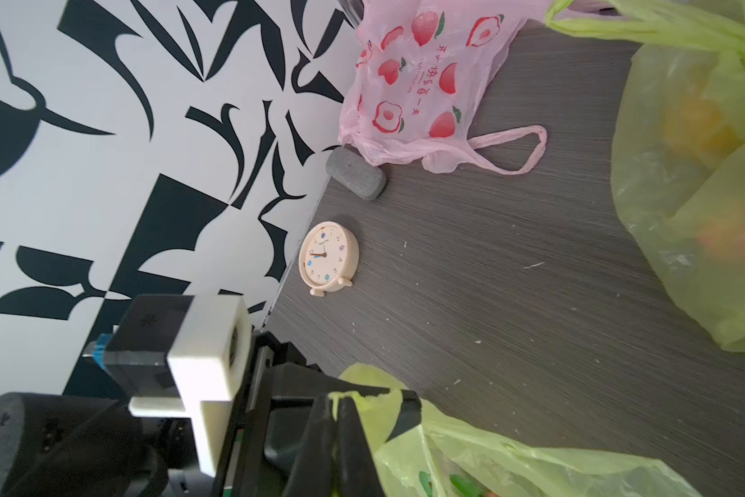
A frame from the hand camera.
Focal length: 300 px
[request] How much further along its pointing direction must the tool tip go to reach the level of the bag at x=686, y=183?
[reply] about 20.7cm
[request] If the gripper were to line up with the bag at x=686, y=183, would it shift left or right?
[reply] right
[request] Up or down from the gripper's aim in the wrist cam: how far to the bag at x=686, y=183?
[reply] up: 0.6cm
